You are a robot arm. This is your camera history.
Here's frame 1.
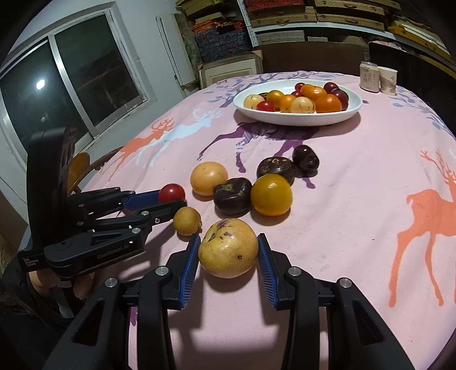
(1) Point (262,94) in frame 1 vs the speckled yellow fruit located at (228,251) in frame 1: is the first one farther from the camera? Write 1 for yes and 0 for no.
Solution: 1
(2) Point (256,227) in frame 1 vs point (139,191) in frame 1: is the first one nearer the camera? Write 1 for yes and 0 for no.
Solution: 1
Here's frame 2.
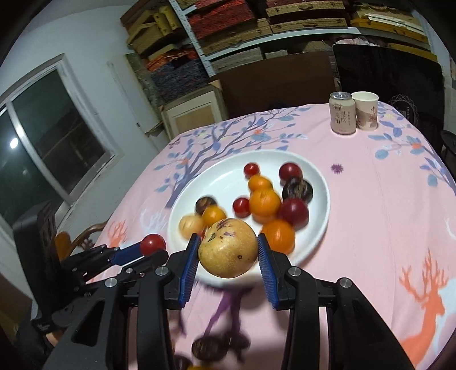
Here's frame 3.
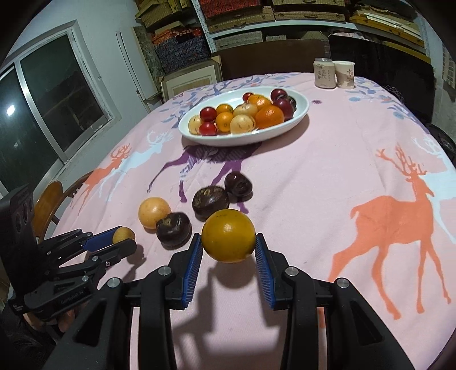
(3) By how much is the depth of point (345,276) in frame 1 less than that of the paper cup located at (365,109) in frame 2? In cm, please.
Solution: 16.9
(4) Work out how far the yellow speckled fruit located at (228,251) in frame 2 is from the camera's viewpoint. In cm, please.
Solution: 9.5
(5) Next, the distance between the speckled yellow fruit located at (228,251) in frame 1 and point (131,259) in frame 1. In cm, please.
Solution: 13.0
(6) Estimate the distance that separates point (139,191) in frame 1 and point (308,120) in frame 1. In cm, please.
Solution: 26.5
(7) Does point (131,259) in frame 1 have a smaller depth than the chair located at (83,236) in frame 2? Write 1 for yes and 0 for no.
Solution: 1
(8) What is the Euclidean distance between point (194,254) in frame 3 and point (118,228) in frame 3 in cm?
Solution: 13.2
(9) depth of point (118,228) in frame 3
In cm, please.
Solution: 17.1
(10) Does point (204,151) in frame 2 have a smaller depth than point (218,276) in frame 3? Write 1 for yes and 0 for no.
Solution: 0
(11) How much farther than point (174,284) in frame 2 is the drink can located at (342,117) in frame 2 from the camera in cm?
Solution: 22.9
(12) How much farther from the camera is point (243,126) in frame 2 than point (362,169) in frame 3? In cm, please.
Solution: 34.3
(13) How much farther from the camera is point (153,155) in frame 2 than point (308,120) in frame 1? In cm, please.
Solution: 129.6
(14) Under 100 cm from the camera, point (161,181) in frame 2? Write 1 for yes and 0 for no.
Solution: 1
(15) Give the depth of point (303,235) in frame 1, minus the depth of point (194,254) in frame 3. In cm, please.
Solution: 4.1
